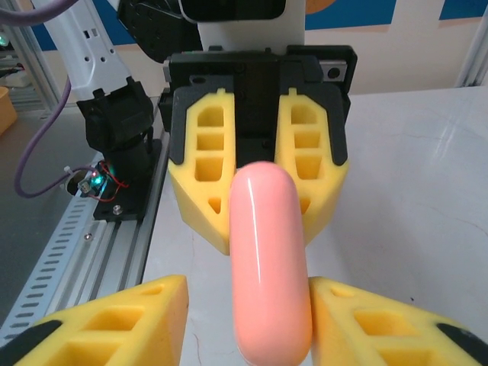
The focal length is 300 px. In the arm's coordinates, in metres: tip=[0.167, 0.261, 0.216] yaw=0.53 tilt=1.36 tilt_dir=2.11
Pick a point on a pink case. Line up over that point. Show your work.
Pink case: pixel (270, 277)
Going straight down, the gripper lands at: (246, 290)
Gap right in the picture ≈ 0.007 m
Gap up in the picture ≈ -0.010 m (measured parallel to the ground, though from here the point appears above the landing spot)
Picture right, in the arm's axes = (cos(yaw), sin(yaw)) = (cos(0.53), sin(0.53)) = (0.863, 0.506)
Picture up, in the arm's axes = (-sin(yaw), cos(yaw)) = (-0.506, 0.863)
Move = gap right × picture right + gap up × picture up = 0.007 × (0.863, 0.506) + (-0.010) × (-0.506, 0.863) = (0.011, -0.005) m
Target = tip + move = (0.167, 0.261) + (0.011, -0.005) = (0.178, 0.256) m
Length of the move = √(0.011² + (-0.005)²) = 0.012 m
Lined up before the move (within 0.02 m)? 0.012 < 0.02, so yes
